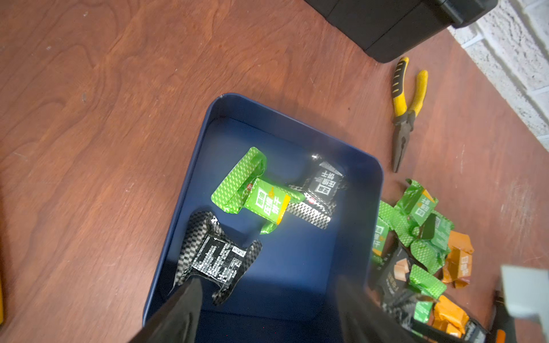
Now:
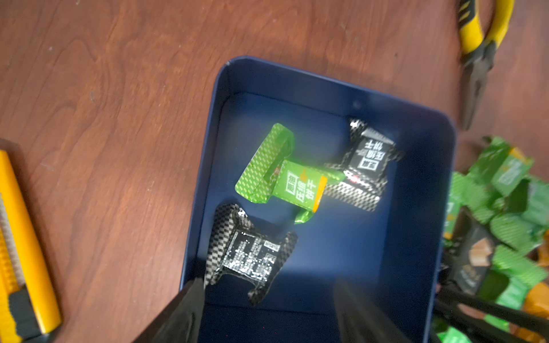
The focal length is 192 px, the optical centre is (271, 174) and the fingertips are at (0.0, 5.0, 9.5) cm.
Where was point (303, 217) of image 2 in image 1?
[268, 228]
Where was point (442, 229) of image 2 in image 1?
[371, 246]
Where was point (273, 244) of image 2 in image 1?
[240, 250]
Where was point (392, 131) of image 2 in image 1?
[342, 165]
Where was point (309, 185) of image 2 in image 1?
[275, 201]
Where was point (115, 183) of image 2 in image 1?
[93, 180]
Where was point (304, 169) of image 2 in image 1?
[273, 187]
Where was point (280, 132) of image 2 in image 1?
[255, 154]
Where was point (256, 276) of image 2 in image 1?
[222, 278]
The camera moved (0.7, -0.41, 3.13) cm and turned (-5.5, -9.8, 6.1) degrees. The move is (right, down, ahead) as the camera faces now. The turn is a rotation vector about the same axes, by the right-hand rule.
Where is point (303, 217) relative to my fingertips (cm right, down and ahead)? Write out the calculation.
Same point in image 1: (268, 228)
Lens distortion: small
Without the rotation = (268, 228) rotated by (5.5, 9.8, -6.1) degrees = (306, 207)
Shift in y = 207 − 217 = -10 px
Pixels from centre = 207 − 174 = 33 px
Depth = (focal length × move down − pixels from centre × move ahead) ÷ shift = (192 × (-0.41) − 33 × 3.13) ÷ (-10) = (-78.72 − 103.29) ÷ (-10) = -182.01 ÷ (-10) = 18.2 cm
Right of the camera ≈ 3.0 cm
Down from the camera ≈ 3.8 cm
From the fingertips = (right, down, depth) − fingertips = (3.0, 3.8, 18.2) − (0.0, 5.0, 9.5) = (3.0, -1.2, 8.7) cm
Between the fingers? no
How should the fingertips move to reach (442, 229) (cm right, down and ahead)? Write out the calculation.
Same point in image 1: (371, 246)
Lens distortion: small
Without the rotation = (371, 246) rotated by (5.5, 9.8, -6.1) degrees = (420, 219)
Shift in x = 420 − 442 = -22 px
Pixels from centre = 420 − 271 = 149 px
Depth = (focal length × move right − pixels from centre × move ahead) ÷ shift = (192 × 0.7 − 149 × 3.13) ÷ (-22) = (134.4 − 466.37) ÷ (-22) = -331.97 ÷ (-22) = 15.1 cm
Right of the camera ≈ 13.5 cm
Down from the camera ≈ 4.0 cm
From the fingertips = (right, down, depth) − fingertips = (13.5, 4.0, 15.1) − (0.0, 5.0, 9.5) = (13.5, -1.0, 5.6) cm
Between the fingers? no
